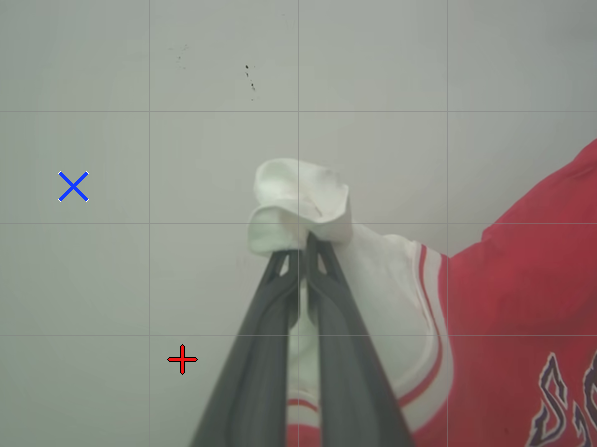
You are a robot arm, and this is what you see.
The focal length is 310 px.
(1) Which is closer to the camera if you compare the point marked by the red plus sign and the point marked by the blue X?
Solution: The point marked by the blue X is closer.
